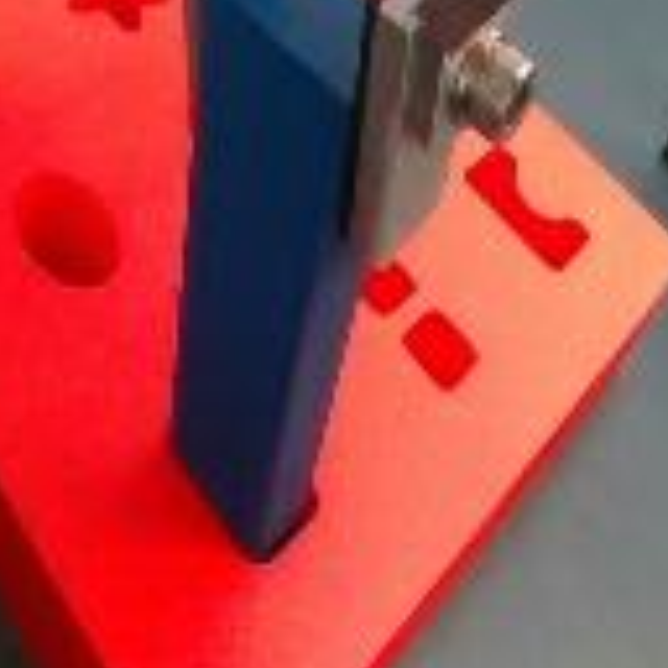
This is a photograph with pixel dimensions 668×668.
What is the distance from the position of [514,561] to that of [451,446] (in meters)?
0.065

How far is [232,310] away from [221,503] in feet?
0.151

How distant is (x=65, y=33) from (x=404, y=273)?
0.128m

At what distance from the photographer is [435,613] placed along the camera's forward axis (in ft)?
0.844

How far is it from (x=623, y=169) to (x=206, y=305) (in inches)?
11.84

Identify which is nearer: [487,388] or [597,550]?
[487,388]

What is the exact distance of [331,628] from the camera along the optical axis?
0.622 ft

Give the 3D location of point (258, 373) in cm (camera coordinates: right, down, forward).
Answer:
(-1.5, 0.6, 16.1)

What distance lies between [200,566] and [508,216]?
158 millimetres

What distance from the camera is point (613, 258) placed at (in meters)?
0.287

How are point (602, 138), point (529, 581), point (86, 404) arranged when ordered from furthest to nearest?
point (602, 138)
point (529, 581)
point (86, 404)

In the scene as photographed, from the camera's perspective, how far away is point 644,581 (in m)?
0.286

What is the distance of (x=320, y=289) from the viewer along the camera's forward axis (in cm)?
14.3

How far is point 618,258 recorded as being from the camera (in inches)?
11.34

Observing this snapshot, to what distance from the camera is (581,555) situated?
0.932 feet

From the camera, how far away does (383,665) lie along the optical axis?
8.62 inches

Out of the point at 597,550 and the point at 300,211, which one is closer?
the point at 300,211

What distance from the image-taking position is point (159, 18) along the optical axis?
283mm

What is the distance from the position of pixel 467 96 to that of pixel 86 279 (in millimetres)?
169

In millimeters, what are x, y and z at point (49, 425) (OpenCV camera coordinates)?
(-69, 17, 194)

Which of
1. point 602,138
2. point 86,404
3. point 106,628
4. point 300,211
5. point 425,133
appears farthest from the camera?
point 602,138

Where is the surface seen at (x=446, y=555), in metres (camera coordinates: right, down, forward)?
(0.028, 0.041, 0.209)

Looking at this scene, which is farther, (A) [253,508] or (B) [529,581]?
(B) [529,581]
